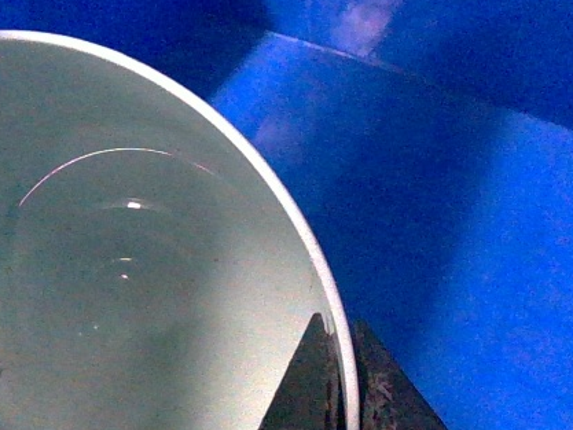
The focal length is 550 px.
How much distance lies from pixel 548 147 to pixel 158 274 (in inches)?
10.20

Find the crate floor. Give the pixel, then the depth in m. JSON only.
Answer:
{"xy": [496, 279], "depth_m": 0.270}

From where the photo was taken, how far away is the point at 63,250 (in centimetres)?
13.7

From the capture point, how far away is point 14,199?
13.1cm

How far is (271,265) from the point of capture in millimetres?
114

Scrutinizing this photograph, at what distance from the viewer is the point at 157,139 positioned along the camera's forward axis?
0.12m

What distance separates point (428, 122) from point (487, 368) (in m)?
0.15

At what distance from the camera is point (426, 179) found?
0.30m

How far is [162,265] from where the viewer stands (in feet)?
0.44

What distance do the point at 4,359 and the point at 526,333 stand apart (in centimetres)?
21.9

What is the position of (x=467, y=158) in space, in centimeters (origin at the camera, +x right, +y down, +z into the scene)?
(10.3, -3.2, 31.0)

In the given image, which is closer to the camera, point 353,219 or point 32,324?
point 32,324

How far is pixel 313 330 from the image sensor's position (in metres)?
0.09

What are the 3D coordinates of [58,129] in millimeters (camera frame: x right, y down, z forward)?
(-49, -18, 117)

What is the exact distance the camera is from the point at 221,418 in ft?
0.41

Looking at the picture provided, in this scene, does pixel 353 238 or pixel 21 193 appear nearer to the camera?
pixel 21 193

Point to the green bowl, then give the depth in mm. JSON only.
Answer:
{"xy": [72, 305], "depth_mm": 138}

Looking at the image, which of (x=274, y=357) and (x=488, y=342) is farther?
(x=488, y=342)

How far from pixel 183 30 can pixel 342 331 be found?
12.95 inches
